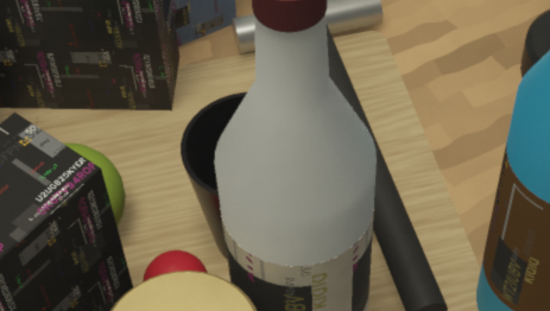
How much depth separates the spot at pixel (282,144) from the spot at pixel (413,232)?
The spot at pixel (413,232) sits 21.1 cm further back.
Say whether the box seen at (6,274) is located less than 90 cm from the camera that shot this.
yes
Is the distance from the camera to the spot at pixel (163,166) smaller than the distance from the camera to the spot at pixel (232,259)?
no
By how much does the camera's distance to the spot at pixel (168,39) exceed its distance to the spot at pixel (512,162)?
21.0 cm farther.
